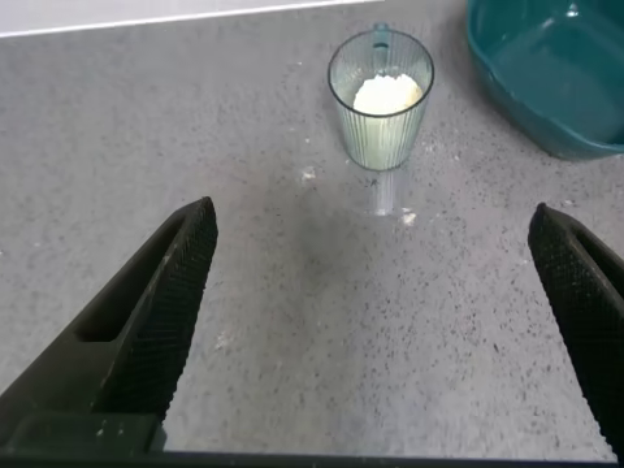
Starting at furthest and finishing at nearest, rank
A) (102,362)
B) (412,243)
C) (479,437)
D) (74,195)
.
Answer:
1. (74,195)
2. (412,243)
3. (479,437)
4. (102,362)

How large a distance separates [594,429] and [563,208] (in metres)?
0.19

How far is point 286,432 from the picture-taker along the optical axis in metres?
0.36

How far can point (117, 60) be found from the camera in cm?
51.1

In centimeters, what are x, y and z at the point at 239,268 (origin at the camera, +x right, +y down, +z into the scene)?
(-6.8, 3.3, 40.8)

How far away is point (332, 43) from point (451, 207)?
23.6 centimetres

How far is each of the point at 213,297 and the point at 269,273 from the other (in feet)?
0.19

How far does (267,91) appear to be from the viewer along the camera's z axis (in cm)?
46.9

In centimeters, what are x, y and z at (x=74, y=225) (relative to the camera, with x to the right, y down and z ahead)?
(-24.5, -0.9, 44.7)

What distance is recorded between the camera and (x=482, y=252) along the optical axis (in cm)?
38.0

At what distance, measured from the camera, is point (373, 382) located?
0.36 meters

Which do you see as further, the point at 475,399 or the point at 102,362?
the point at 475,399

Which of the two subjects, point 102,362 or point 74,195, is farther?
point 74,195

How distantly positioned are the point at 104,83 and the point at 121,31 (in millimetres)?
77

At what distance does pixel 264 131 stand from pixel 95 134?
19.3 cm

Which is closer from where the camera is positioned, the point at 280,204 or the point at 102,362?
the point at 102,362

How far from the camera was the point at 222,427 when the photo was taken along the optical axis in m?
0.36

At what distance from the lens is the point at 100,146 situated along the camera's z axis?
47.4 centimetres

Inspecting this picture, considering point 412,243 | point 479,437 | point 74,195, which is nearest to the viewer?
point 479,437

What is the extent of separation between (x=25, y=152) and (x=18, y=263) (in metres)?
0.13

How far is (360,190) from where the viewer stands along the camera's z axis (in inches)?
16.39

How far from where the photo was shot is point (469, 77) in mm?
440

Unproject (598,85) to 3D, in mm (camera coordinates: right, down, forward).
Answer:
(296, -154, 412)
